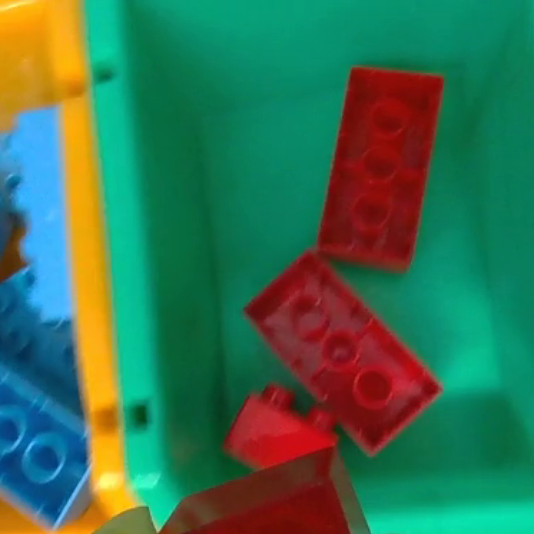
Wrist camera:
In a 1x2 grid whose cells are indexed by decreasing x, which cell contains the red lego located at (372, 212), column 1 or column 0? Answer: Column 0
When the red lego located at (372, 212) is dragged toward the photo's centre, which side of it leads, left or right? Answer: Left
